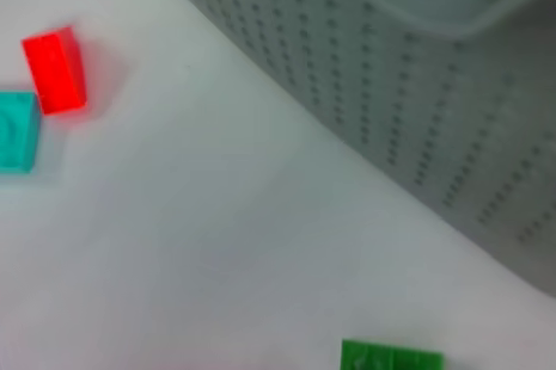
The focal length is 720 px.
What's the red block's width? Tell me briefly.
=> Maybe 2.0 centimeters.
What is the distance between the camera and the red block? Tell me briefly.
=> Roughly 27.8 centimeters from the viewpoint.
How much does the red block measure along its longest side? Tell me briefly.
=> Approximately 3.0 centimeters.
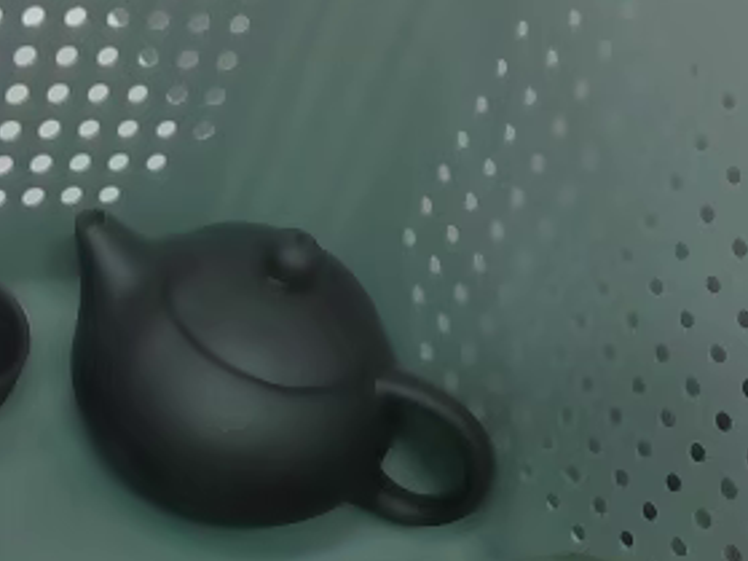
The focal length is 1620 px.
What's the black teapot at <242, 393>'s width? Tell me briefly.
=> Maybe 8.4 centimeters.
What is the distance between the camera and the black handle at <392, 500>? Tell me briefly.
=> Roughly 40.8 centimeters from the viewpoint.
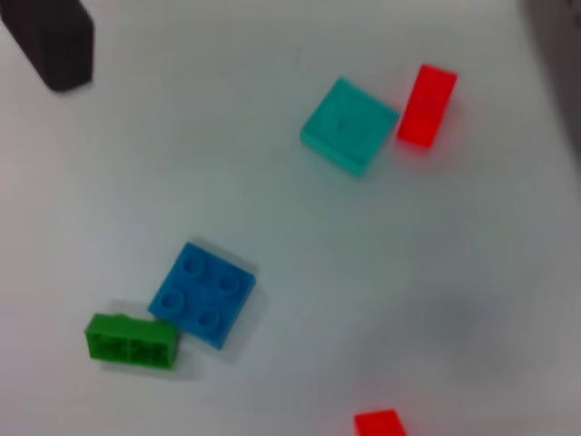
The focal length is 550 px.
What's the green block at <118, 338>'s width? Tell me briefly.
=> Maybe 1.7 centimeters.
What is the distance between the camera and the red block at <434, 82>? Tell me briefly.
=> Roughly 22.4 centimeters from the viewpoint.
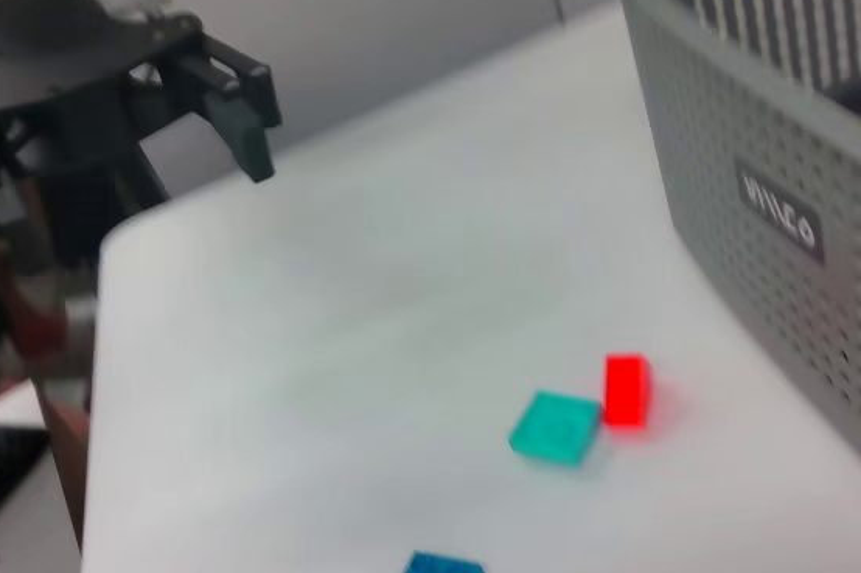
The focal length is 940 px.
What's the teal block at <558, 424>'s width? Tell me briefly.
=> Maybe 3.3 centimeters.
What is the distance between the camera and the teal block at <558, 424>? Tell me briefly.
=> Roughly 41.3 centimeters from the viewpoint.
